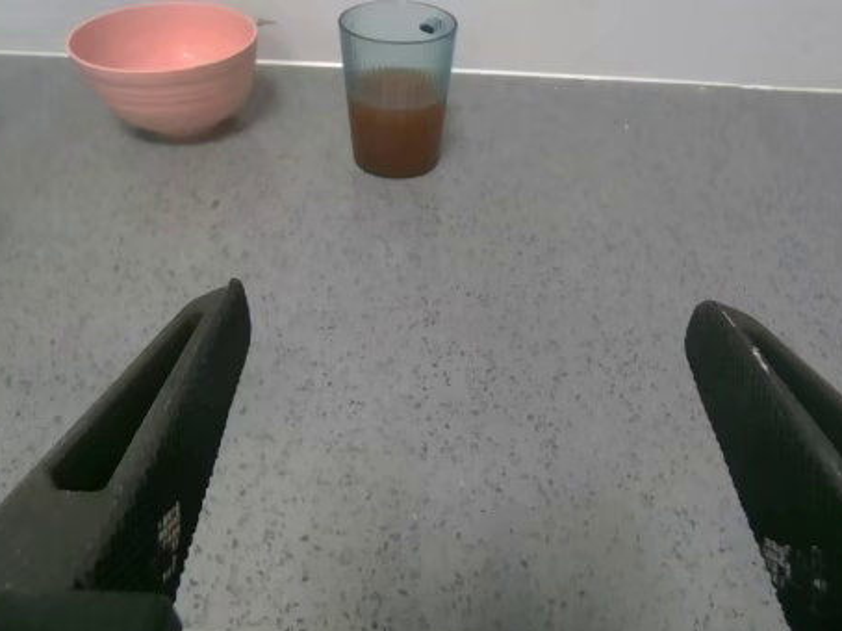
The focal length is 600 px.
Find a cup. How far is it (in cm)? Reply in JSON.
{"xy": [410, 58], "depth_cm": 40.6}
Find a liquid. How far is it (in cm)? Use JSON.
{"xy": [394, 101], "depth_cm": 42.6}
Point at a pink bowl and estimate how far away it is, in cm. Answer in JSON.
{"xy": [164, 54], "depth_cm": 53.1}
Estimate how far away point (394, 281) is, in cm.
39.2
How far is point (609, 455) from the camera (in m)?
0.30
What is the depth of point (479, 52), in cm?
60.4
